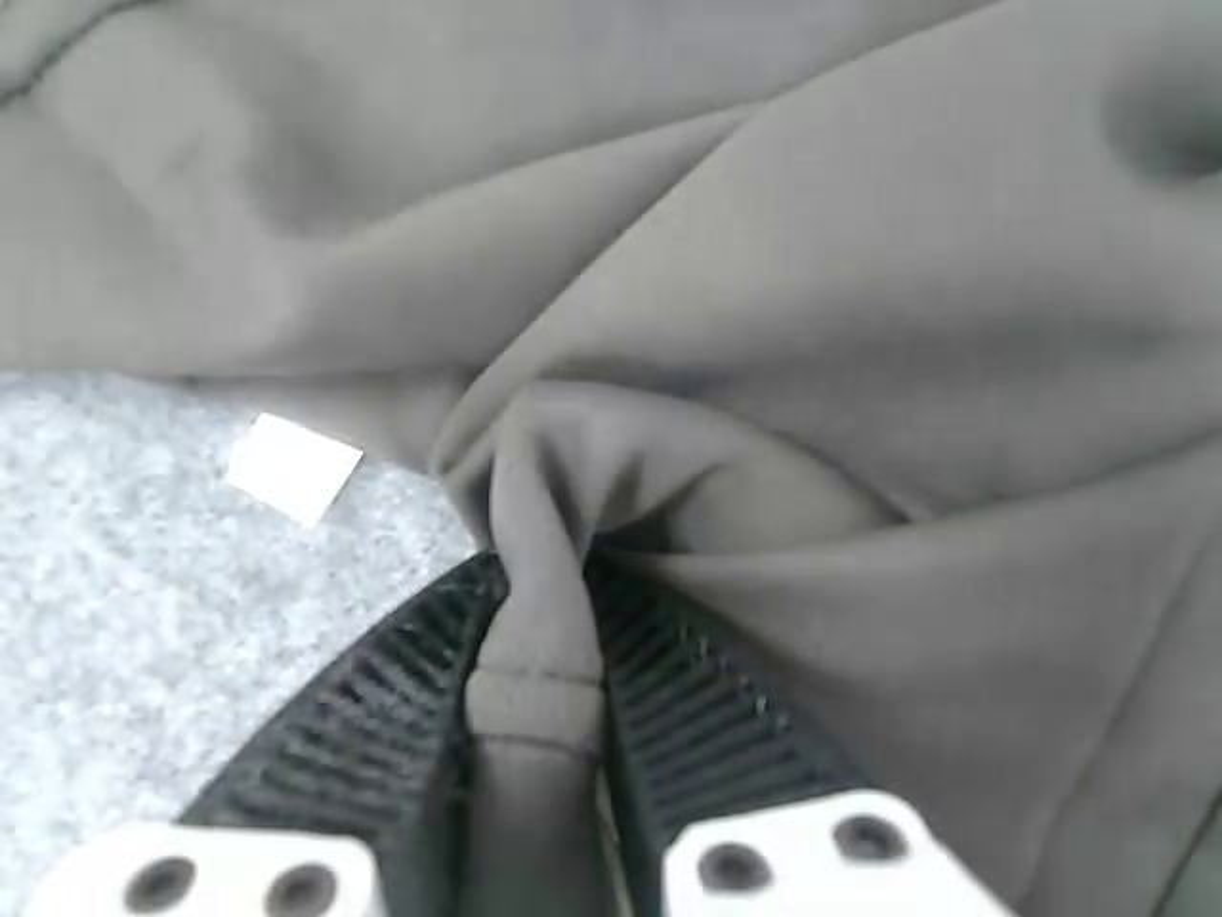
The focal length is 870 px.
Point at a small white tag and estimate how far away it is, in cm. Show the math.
Location: (293, 469)
Edge pixels: (241, 437), (338, 492)
Apparent size = √((338 - 241)² + (492 - 437)²) = 112 px
Actual size ≈ 1.5 cm
Depth = focal length · actual size / apparent size = 870 · 1.5 / 112 = 11.7 cm
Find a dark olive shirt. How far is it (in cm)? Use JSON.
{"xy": [800, 287], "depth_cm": 13.1}
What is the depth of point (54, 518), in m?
0.122
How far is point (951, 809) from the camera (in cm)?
15.0
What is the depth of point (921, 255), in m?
0.131
